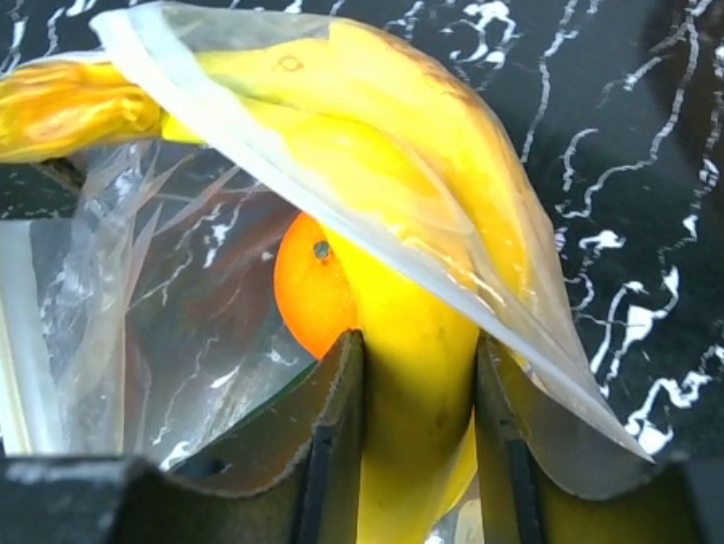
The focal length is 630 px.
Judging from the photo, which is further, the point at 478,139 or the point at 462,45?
the point at 462,45

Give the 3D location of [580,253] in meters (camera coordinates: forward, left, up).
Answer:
(0.338, -0.120, 0.010)

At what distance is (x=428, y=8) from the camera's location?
14.74 inches

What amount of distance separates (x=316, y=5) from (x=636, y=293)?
0.834 ft

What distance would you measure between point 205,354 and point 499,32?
252 millimetres

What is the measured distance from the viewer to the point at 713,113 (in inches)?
13.30

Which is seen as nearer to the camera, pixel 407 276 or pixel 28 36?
pixel 407 276

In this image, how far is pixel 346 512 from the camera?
10.1cm

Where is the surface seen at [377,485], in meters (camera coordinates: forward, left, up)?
(0.141, -0.004, -0.047)

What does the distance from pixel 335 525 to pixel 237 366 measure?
280mm

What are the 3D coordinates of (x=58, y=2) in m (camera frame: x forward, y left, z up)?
(0.414, 0.190, 0.170)

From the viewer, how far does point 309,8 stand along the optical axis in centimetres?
38.6

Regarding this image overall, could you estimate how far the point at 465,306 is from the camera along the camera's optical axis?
0.125 meters

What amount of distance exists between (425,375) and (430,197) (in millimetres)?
37

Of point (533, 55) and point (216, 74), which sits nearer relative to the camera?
point (216, 74)

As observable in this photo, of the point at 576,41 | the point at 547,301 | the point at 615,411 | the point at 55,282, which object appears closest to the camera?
the point at 547,301

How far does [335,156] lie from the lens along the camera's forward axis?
0.398ft

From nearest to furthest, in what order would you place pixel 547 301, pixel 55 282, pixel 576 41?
pixel 547 301, pixel 576 41, pixel 55 282

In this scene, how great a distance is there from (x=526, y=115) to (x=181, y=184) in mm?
206

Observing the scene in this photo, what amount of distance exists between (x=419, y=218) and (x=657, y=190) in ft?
0.863

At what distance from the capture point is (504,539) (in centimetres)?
8.0

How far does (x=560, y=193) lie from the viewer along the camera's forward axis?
345mm

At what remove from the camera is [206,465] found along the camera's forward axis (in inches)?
3.08
